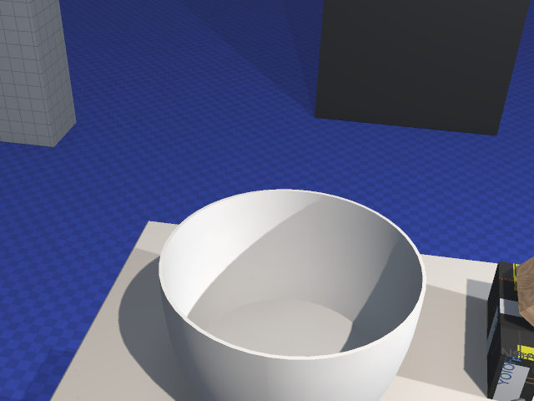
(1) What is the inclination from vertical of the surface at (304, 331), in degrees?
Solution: 90°
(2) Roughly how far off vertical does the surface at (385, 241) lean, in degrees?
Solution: 3°
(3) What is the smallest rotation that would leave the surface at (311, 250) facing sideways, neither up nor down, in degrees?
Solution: 9°
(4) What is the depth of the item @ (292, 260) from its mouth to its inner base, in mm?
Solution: 100 mm
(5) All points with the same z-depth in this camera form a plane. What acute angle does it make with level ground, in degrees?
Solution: 57°
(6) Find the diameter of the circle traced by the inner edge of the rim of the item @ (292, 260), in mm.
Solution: 177 mm
